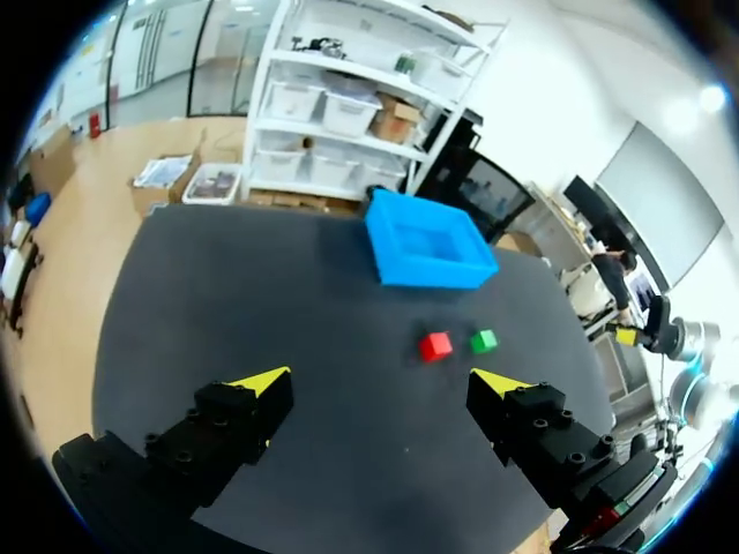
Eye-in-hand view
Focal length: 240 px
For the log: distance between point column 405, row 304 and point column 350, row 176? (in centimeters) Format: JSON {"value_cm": 135.9}
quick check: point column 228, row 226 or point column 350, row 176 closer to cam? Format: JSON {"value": "point column 228, row 226"}
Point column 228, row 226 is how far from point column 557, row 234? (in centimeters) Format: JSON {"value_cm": 337.1}
